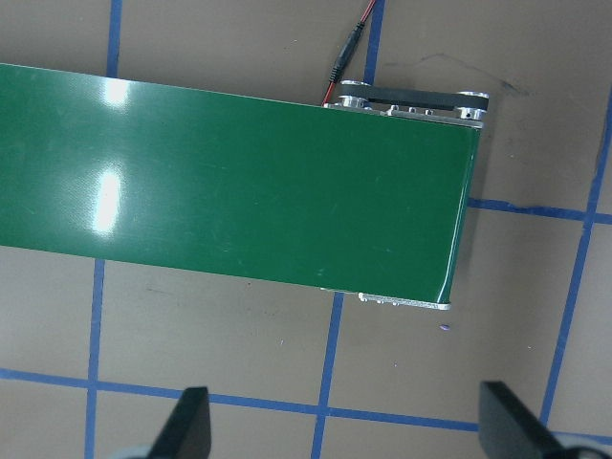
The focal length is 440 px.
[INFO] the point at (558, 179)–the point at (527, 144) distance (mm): 48
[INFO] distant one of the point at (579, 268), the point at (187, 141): point at (579, 268)
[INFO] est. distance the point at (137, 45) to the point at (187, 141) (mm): 128
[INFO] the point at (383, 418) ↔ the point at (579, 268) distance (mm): 258
